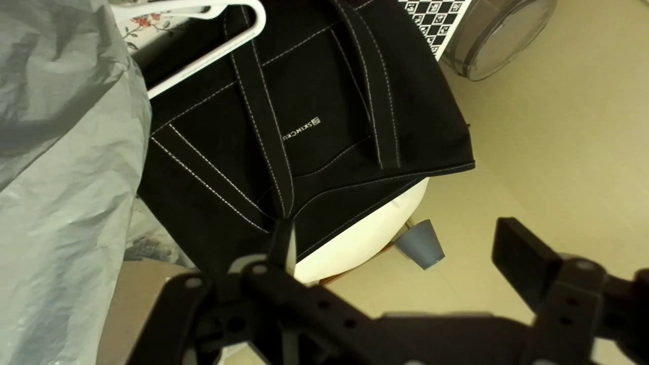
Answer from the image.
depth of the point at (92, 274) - 23.4 centimeters
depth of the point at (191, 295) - 10.0 centimeters
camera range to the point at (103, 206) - 25.1 centimeters
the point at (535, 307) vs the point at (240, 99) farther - the point at (240, 99)
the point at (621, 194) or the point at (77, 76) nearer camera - the point at (77, 76)
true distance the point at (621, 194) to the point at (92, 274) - 192.5 centimeters
